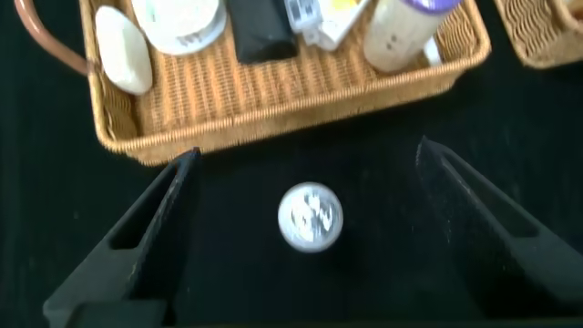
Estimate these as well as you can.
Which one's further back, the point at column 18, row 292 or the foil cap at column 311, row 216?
The point at column 18, row 292 is further.
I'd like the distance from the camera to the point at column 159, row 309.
Its depth is about 6 centimetres.
